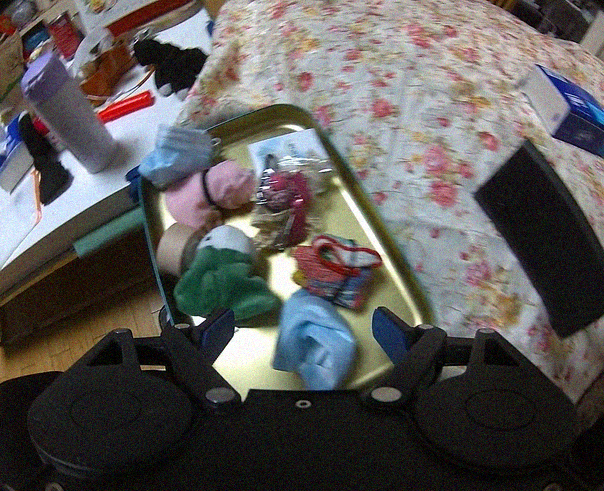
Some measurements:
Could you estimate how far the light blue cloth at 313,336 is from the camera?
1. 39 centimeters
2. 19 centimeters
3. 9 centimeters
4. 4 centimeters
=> 2. 19 centimeters
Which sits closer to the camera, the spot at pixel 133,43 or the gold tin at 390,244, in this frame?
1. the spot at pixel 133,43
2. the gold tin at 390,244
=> 2. the gold tin at 390,244
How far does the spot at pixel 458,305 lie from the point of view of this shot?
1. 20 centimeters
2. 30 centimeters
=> 1. 20 centimeters
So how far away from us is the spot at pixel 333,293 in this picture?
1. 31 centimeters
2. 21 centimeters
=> 2. 21 centimeters
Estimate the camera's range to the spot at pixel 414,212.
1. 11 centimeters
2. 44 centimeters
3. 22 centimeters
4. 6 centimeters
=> 3. 22 centimeters
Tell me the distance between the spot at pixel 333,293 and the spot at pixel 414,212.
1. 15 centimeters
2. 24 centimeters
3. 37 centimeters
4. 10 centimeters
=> 4. 10 centimeters
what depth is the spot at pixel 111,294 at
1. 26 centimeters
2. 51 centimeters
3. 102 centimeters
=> 2. 51 centimeters
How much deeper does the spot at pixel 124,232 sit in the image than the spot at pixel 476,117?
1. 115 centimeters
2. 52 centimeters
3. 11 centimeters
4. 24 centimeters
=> 3. 11 centimeters
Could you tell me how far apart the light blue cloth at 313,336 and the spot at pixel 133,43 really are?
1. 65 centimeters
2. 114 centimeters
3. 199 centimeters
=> 1. 65 centimeters
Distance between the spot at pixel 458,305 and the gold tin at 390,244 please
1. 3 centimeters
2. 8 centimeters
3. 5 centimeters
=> 2. 8 centimeters
